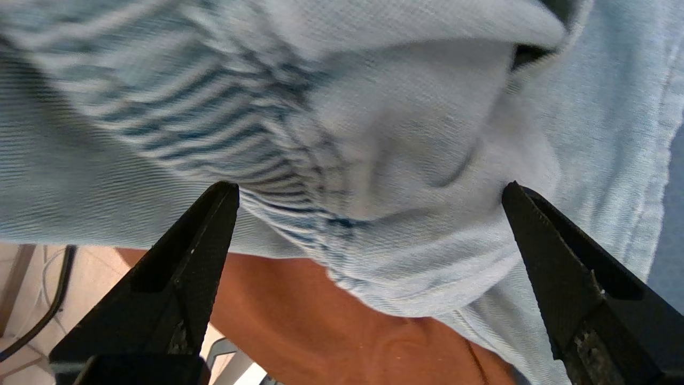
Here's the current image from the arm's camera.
What is the direct line distance between the spot at <293, 352> and the spot at <355, 331>? (Unit: centimetres)
Approximately 6.5 cm
Is the spot at <667, 145> more in the foreground than the spot at <68, 309>?
Yes
What's the camera depth reading for the spot at <293, 352>? (Unit: centimetres)
Approximately 31.1 cm
